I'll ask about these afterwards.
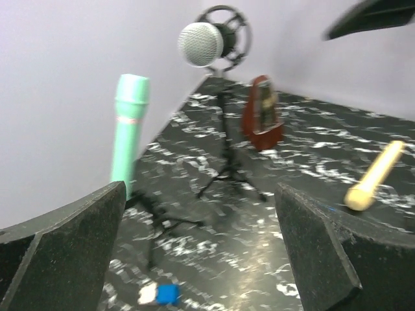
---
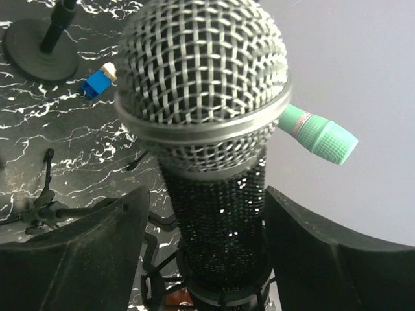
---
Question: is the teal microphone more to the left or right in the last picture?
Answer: right

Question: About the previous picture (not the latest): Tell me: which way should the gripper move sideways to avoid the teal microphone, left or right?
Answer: right

